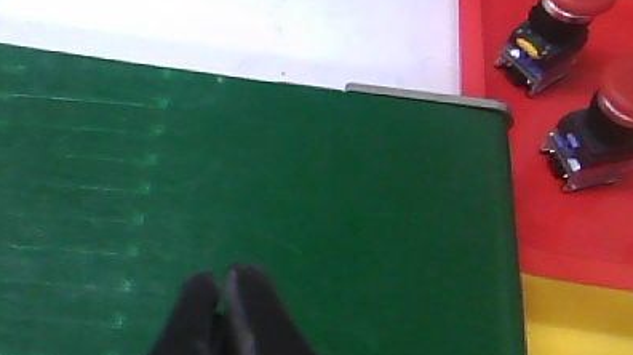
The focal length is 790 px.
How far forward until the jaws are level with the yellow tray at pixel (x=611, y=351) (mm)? Close to 215 mm.
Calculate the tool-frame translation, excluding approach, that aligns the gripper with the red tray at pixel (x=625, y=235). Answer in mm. It's 204 mm right and 129 mm down.
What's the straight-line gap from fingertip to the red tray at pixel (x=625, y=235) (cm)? About 35.8 cm.
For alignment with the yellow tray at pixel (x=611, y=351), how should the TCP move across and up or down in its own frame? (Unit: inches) Go 7.1 in right and 6.4 in down.
